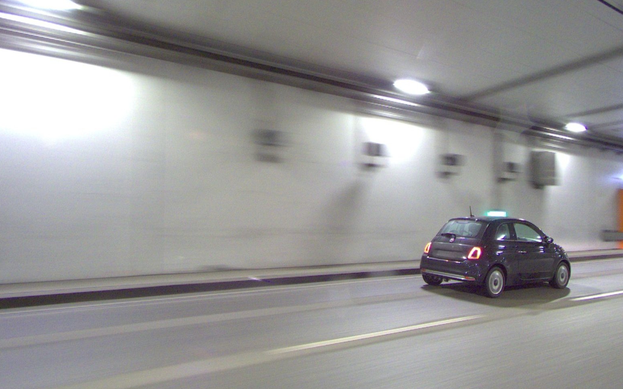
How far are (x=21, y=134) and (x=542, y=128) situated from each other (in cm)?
1605

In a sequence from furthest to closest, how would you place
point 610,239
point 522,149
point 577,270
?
point 610,239
point 522,149
point 577,270

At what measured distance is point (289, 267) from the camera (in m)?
8.32

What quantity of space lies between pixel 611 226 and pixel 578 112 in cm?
663

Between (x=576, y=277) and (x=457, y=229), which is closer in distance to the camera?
(x=457, y=229)

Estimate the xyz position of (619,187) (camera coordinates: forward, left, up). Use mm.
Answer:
(18360, -14251, 298)

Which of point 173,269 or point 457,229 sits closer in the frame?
point 457,229

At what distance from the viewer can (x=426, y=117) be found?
40.6ft

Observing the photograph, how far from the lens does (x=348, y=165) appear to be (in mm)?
10750

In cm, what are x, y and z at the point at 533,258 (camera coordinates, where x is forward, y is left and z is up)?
(807, -455, -127)

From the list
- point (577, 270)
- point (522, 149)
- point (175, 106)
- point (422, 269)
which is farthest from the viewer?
point (522, 149)

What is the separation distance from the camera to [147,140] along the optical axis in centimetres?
814

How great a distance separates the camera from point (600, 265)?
11.2 m

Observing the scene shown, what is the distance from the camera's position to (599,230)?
17.8 metres

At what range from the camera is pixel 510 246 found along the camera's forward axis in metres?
7.54

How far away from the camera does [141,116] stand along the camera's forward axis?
26.6 ft

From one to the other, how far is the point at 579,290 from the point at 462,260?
2556mm

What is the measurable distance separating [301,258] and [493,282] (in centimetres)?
432

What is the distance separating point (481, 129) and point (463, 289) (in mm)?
8206

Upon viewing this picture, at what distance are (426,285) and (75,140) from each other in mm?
7120

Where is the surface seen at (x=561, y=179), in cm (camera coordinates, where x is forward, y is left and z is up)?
(1626, -1022, 56)

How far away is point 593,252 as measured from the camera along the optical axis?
1492 centimetres

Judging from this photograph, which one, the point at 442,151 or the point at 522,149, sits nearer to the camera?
the point at 442,151
